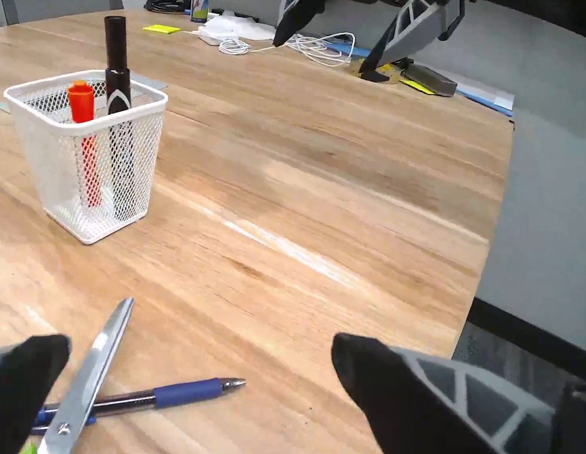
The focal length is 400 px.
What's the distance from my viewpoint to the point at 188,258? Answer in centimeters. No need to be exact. 31cm
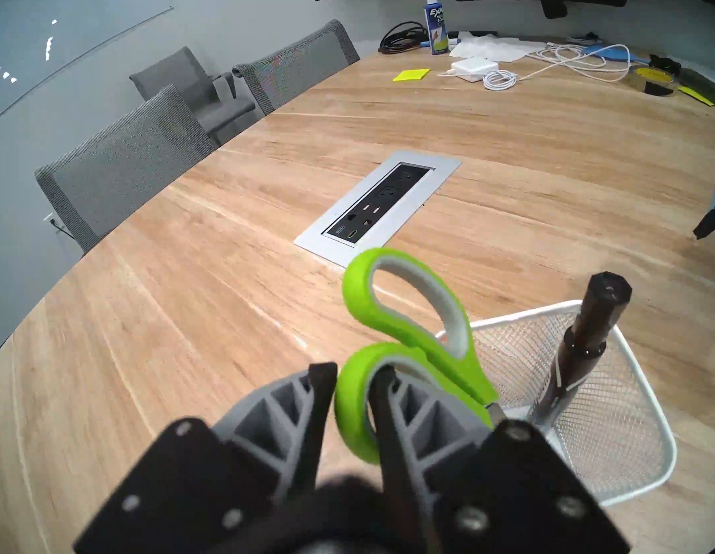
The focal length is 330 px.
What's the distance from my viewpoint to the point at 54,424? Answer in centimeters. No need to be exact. 33cm
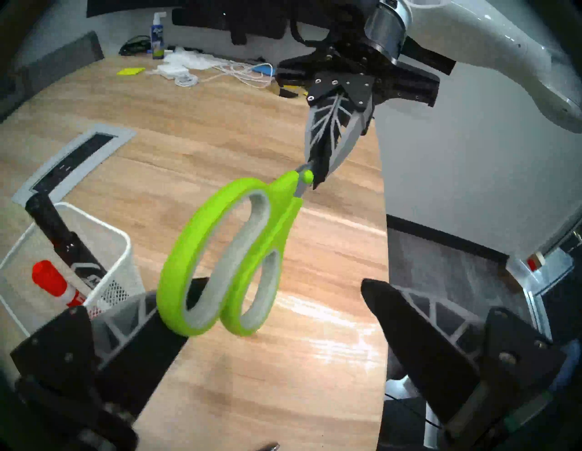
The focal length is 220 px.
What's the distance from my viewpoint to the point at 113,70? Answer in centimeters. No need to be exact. 63cm
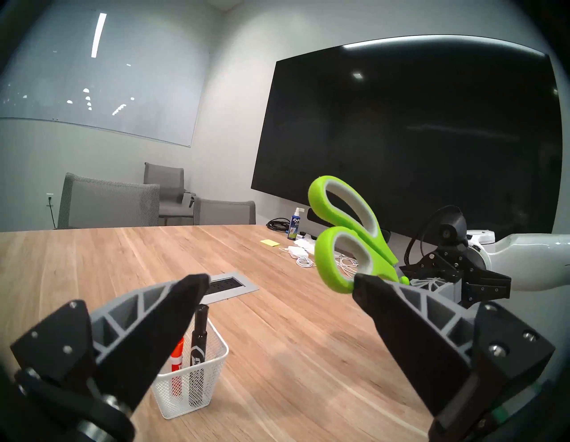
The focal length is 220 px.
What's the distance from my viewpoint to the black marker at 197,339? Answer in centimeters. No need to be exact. 23cm
